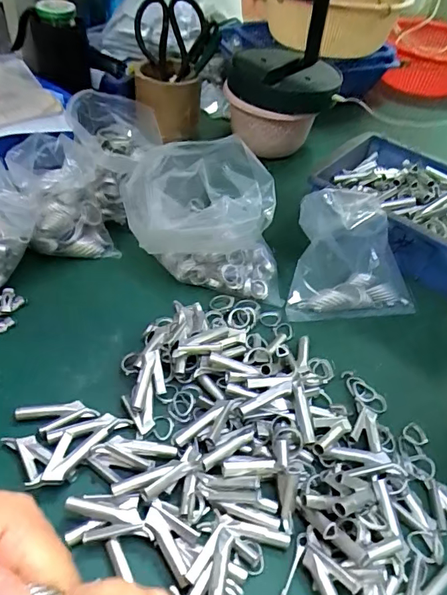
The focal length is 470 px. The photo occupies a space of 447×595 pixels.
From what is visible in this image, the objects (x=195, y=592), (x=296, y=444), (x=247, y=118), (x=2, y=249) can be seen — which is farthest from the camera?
(x=247, y=118)

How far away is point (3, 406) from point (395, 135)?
2.376 ft

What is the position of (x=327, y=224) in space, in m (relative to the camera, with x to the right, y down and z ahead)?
(0.104, -0.072, 0.465)

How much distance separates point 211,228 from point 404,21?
2.168 feet

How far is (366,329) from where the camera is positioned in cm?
49.5

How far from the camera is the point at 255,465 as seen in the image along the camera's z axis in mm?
356

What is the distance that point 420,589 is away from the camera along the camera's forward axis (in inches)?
12.63

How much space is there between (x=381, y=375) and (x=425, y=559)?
176 mm

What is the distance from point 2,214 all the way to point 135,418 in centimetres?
23.8

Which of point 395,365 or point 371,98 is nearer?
point 395,365

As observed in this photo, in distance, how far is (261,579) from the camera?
0.321 m

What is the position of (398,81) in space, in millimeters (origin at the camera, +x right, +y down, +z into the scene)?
(327, -404, 871)

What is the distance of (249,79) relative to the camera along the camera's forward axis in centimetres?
68.1

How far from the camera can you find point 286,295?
50.1cm

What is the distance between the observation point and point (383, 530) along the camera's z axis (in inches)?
13.12

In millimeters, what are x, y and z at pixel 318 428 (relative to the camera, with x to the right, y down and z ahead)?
(78, 108, 384)

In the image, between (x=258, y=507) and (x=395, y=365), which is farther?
(x=395, y=365)

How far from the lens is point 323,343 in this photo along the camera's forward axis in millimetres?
477

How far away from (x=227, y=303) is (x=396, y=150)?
0.355 meters

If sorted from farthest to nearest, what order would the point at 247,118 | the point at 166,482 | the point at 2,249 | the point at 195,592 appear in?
the point at 247,118 > the point at 2,249 > the point at 166,482 > the point at 195,592

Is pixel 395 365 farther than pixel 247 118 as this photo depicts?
No

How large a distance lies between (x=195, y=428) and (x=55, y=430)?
11.2 cm

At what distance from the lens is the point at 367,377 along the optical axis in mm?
471
